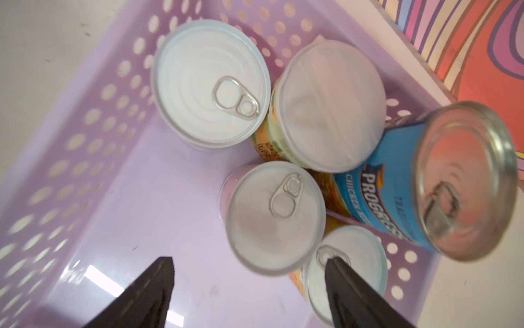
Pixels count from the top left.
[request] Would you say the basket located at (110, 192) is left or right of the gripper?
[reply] Left.
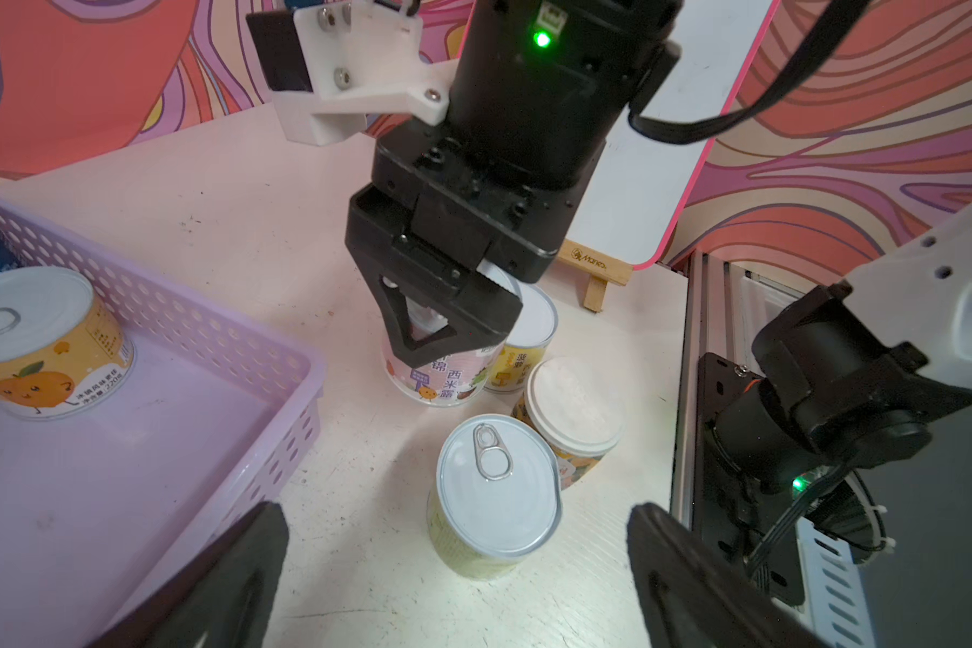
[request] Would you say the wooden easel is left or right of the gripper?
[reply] Right.
